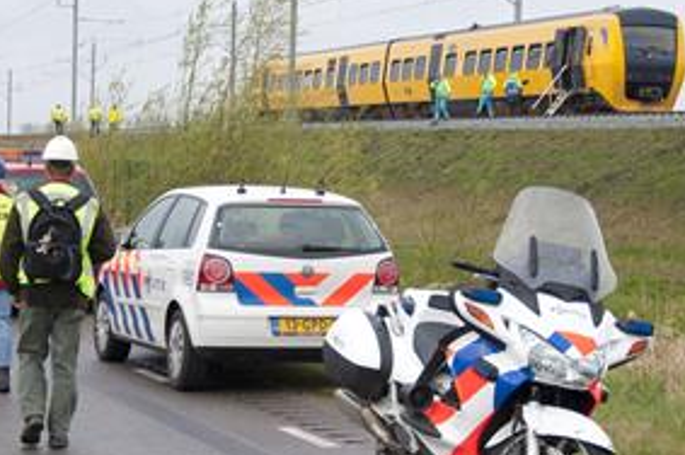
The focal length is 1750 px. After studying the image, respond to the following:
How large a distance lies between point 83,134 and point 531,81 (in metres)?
18.4

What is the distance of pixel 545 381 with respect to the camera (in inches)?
315

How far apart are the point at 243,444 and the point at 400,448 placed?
2.41 metres

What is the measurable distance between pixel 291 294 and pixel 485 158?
1254 inches

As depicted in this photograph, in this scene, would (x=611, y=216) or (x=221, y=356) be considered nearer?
(x=221, y=356)

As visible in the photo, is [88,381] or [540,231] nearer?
[540,231]

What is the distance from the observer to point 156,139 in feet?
88.2

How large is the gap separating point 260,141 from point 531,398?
16.8 metres

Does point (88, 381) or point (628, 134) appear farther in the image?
point (628, 134)

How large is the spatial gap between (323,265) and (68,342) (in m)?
3.24

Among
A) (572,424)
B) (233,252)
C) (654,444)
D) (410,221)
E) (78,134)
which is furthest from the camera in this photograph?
(410,221)

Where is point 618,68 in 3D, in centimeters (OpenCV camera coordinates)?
(677, -389, 4335)

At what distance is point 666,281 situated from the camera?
102 ft

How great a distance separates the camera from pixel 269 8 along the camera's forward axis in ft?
81.8

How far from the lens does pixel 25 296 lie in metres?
10.9

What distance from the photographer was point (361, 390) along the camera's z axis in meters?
9.29

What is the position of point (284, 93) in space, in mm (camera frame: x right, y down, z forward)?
(-832, -1920, 25100)

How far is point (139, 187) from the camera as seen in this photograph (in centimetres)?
2794

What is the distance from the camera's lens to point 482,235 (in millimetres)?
26611

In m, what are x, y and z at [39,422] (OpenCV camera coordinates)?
(-1.86, 1.20, 10.74)

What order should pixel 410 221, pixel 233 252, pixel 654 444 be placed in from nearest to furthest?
pixel 654 444, pixel 233 252, pixel 410 221

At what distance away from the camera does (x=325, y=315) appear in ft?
44.9

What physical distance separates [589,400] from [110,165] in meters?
21.4
